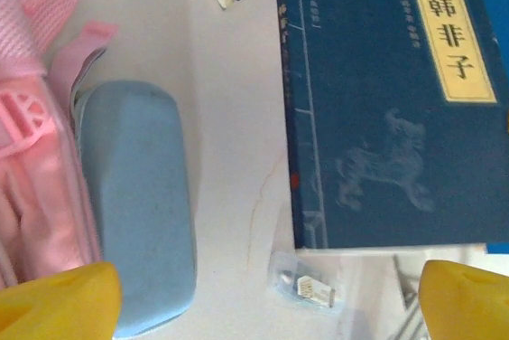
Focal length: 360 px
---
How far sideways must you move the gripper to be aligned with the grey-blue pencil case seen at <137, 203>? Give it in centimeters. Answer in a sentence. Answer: The side offset from the fingertips to the grey-blue pencil case seen at <137, 203> works out to 9 centimeters to the left.
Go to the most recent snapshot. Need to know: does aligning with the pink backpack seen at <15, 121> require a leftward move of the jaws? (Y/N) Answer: Y.
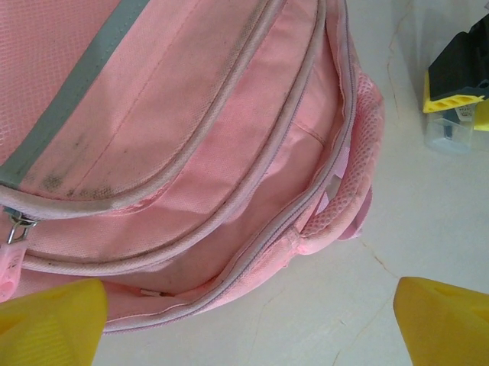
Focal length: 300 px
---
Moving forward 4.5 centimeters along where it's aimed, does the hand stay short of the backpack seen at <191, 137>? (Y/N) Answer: Y.
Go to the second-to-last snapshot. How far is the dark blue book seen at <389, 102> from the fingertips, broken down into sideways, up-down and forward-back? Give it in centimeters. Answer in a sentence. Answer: For the jaws to reach the dark blue book seen at <389, 102>, they need to travel 6 centimeters to the right, 1 centimeter up and 11 centimeters forward.
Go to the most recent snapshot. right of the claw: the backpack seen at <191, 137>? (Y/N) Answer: N.
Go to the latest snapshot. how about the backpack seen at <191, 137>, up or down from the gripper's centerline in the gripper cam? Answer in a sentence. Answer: Pointing the TCP at the backpack seen at <191, 137> means moving it in the image up.
